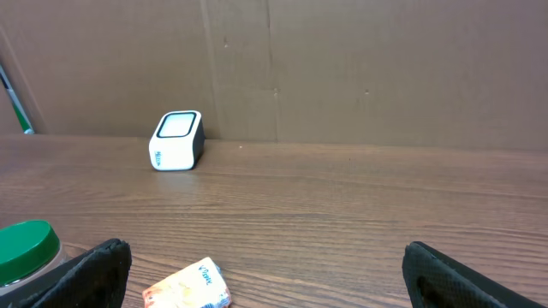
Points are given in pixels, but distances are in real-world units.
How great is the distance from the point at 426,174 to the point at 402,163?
4.9 cm

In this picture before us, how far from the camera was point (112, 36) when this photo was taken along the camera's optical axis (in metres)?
0.667

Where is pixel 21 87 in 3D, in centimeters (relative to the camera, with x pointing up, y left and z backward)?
(20.1, 76.8, -84.6)

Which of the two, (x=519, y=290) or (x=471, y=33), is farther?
(x=471, y=33)

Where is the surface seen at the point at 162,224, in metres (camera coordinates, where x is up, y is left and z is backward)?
(-0.106, 0.161, -0.408)

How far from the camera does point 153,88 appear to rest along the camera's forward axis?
699 mm

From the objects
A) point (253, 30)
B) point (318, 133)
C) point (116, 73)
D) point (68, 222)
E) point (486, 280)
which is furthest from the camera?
point (116, 73)

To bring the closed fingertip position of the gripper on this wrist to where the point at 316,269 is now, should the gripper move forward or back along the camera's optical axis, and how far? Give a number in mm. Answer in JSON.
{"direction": "forward", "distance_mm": 221}

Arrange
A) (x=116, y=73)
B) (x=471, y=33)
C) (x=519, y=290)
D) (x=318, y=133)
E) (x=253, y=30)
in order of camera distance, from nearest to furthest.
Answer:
(x=519, y=290)
(x=471, y=33)
(x=253, y=30)
(x=318, y=133)
(x=116, y=73)

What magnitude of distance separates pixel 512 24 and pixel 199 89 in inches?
23.91

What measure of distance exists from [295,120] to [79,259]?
1.889 ft

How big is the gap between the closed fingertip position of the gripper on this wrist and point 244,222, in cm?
31.3

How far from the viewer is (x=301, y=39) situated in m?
0.550

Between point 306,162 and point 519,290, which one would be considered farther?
point 306,162

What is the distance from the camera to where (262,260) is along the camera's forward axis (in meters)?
0.333

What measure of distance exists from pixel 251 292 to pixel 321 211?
0.525 feet

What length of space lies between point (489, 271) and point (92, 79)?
0.911 m

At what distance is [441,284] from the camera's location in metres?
0.077

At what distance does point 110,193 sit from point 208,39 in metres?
0.370

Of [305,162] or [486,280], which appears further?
[305,162]

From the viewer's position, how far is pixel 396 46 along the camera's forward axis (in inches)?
20.10

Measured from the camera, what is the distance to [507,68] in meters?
0.479

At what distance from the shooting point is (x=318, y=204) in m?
0.424

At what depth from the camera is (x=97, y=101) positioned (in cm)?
77.5

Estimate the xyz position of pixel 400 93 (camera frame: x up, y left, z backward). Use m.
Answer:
(0.117, -0.254, -0.545)

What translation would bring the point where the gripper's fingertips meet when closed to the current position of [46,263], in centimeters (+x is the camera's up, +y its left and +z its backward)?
(-7.3, 22.0, -17.5)

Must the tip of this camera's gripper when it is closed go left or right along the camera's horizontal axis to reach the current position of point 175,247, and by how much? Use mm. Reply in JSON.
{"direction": "left", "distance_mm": 125}
